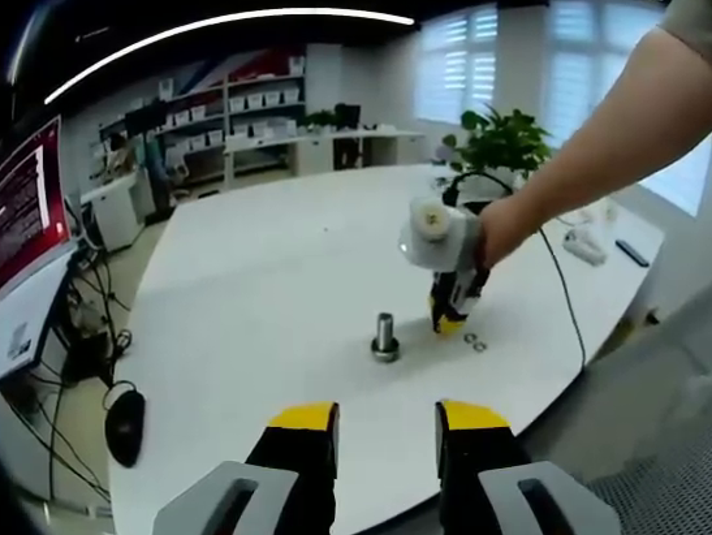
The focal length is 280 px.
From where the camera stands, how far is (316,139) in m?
2.69

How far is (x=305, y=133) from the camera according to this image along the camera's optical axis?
302.2cm

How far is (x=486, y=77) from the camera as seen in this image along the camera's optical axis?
7.672 feet

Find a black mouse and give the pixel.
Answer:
(125, 426)

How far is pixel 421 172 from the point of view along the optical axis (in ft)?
3.98

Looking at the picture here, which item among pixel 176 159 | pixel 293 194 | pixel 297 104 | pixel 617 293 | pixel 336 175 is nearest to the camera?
pixel 617 293

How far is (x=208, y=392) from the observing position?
0.962 feet

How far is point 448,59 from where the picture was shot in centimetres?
272.8

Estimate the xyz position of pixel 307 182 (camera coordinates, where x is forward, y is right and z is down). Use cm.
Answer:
(105.8, -19.6, -33.7)

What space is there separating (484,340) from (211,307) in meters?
0.45

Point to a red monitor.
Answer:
[21,205]

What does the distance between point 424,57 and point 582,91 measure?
8.033 ft

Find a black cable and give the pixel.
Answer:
(572, 309)

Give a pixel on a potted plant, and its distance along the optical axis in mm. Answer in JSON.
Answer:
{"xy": [503, 139], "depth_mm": 769}

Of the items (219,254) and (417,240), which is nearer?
(417,240)

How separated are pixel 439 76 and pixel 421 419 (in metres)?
4.02

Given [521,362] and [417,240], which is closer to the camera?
[417,240]

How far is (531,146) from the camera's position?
75.7cm

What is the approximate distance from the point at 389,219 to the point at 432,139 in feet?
10.82

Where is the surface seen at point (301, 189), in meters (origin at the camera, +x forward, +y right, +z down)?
(0.984, -0.205, -0.289)

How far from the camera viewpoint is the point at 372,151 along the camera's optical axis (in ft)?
11.71

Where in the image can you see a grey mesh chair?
(678, 483)
